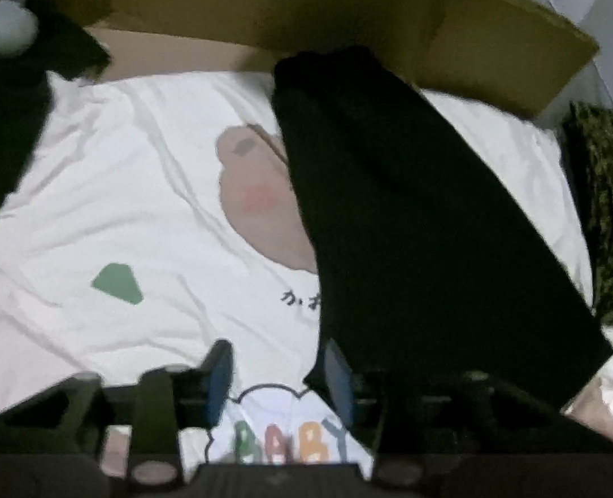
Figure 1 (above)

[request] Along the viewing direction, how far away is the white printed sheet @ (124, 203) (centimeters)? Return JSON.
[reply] {"value_cm": 42.6}
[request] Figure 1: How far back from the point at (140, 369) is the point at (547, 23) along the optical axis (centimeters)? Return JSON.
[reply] {"value_cm": 6.7}
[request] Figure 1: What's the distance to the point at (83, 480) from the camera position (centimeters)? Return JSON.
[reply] {"value_cm": 5.1}
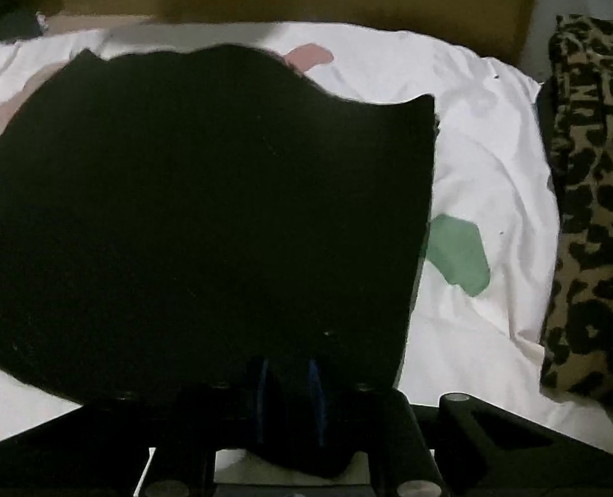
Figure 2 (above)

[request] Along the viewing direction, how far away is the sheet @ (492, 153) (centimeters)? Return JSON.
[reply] {"value_cm": 26.5}
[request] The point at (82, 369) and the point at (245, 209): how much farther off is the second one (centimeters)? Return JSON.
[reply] {"value_cm": 4.7}
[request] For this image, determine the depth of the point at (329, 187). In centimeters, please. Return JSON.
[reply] {"value_cm": 22.1}
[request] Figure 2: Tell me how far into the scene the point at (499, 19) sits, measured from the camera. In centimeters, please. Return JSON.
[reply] {"value_cm": 34.8}
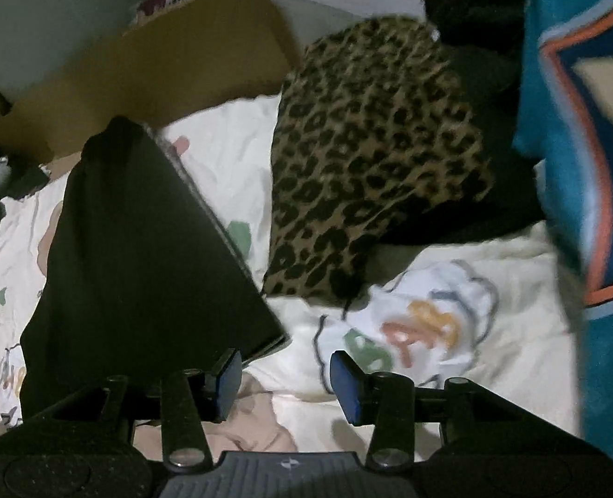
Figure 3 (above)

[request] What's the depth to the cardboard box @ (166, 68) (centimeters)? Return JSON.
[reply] {"value_cm": 49.1}
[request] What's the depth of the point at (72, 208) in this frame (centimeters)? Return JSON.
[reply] {"value_cm": 46.2}
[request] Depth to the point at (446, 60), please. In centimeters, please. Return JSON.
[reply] {"value_cm": 33.5}
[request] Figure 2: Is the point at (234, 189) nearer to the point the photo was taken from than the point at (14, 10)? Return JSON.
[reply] {"value": true}
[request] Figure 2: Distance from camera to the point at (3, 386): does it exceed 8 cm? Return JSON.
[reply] {"value": true}
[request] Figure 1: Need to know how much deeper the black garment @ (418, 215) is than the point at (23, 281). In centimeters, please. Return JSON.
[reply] {"value_cm": 9.8}
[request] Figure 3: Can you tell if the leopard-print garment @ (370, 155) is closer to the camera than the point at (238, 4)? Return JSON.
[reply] {"value": true}
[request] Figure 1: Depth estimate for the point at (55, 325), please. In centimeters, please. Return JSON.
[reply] {"value_cm": 35.9}
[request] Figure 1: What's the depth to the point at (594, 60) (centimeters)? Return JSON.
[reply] {"value_cm": 49.7}
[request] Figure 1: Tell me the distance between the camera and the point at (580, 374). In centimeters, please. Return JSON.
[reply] {"value_cm": 42.4}
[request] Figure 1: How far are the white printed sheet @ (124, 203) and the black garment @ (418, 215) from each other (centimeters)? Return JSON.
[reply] {"value_cm": 32.8}
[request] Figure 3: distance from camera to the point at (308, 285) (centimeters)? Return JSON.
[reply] {"value_cm": 26.6}
